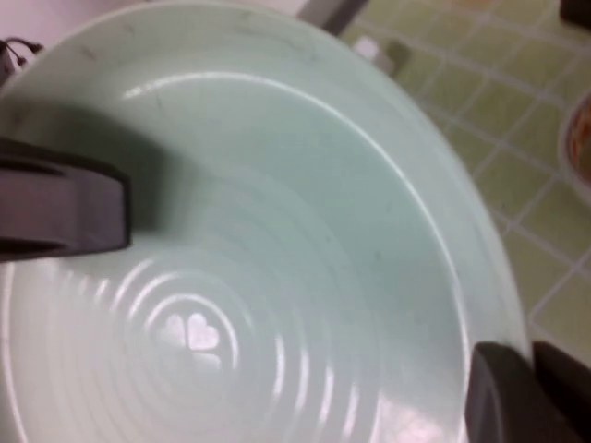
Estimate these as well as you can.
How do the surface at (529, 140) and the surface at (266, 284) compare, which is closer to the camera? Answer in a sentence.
It's the surface at (266, 284).
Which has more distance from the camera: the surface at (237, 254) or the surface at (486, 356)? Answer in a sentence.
I'd go with the surface at (237, 254).
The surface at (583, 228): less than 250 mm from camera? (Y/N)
N
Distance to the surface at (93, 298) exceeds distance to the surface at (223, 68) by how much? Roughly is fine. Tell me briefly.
About 38 mm.
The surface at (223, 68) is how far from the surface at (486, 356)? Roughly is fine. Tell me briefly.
Somewhere around 104 mm.
